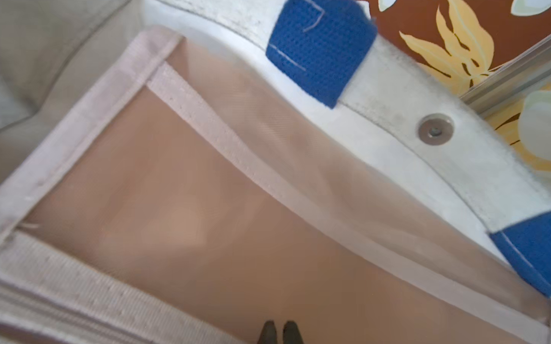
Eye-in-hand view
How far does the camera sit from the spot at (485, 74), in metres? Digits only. 0.358
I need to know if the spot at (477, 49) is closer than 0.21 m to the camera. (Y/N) N.
